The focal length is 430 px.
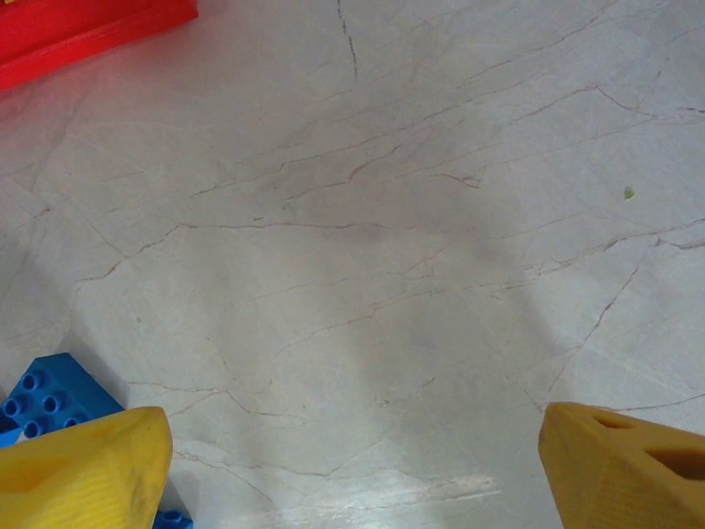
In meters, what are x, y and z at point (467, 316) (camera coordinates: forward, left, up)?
(0.189, -0.053, -0.022)

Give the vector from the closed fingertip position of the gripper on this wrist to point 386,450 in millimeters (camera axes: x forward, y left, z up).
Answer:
(101, -16, -48)

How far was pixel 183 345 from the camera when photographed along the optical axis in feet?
0.711

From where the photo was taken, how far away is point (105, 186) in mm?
231

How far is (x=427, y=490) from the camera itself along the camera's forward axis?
189 mm

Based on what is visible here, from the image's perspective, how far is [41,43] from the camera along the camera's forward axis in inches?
7.85

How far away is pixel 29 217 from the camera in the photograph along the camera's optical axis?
0.240 m

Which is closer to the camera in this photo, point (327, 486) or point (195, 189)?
point (327, 486)

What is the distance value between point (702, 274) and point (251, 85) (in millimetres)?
217

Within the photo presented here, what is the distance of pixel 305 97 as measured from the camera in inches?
8.27

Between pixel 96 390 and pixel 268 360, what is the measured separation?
0.094 meters

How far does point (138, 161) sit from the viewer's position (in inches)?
8.95

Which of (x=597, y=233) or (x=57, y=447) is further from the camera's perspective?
(x=597, y=233)

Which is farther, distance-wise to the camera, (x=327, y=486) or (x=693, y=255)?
(x=327, y=486)

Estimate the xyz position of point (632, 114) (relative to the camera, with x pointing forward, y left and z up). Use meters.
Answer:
(0.180, -0.120, 0.064)

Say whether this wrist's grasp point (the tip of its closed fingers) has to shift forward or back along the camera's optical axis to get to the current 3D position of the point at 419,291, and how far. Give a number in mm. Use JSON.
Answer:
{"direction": "forward", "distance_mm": 101}

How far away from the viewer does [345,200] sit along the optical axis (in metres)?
0.203

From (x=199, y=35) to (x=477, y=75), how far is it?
0.143 meters

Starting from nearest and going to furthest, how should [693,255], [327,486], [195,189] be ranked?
[693,255] → [327,486] → [195,189]

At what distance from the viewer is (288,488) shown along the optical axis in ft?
0.663

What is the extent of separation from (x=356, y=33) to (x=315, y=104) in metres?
0.039

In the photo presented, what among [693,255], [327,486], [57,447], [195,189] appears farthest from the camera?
[195,189]

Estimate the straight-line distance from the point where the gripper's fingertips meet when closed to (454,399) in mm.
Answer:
109

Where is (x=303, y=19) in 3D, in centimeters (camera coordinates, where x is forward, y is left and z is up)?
(21.2, 2.2, 12.2)

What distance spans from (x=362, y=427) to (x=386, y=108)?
0.483ft

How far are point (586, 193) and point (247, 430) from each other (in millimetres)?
187

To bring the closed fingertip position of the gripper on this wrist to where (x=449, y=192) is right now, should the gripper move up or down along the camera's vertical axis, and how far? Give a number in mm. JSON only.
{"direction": "up", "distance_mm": 68}
